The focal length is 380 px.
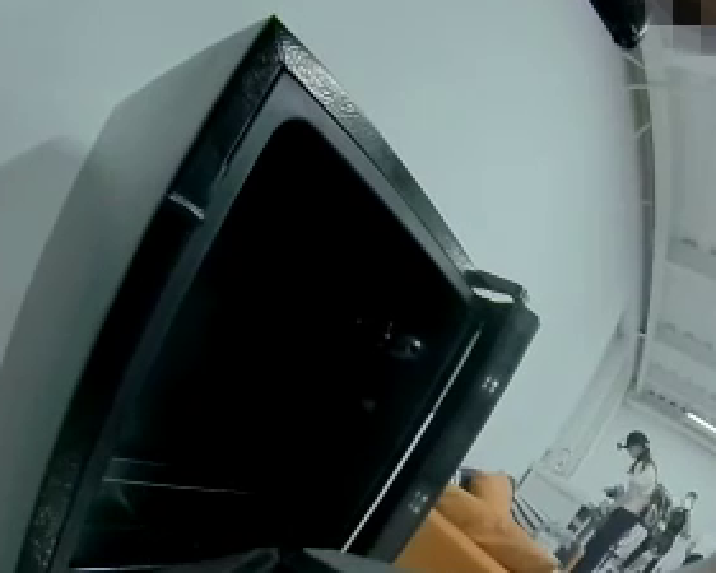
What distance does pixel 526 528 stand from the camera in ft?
6.971

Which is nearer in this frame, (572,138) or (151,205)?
(151,205)

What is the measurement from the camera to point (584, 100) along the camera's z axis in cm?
141.4

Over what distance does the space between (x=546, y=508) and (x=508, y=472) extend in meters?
0.691

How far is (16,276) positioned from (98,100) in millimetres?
263

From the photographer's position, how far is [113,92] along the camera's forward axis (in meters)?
0.443

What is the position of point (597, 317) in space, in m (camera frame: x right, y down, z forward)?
(1.571, 0.145, 2.421)

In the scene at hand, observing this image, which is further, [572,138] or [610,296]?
[610,296]

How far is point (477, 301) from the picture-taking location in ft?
1.448

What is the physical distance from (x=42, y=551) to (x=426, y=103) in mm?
961

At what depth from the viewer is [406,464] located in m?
0.416

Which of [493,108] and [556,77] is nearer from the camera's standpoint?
[493,108]

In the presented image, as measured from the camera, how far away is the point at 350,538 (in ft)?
1.315

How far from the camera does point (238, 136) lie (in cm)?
19.2

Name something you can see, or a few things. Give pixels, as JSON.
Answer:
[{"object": "fridge", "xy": [307, 334]}]

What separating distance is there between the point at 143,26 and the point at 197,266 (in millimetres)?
476

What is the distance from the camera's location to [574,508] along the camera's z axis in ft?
8.166

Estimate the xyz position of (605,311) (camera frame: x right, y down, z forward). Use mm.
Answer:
(1707, 115, 2540)
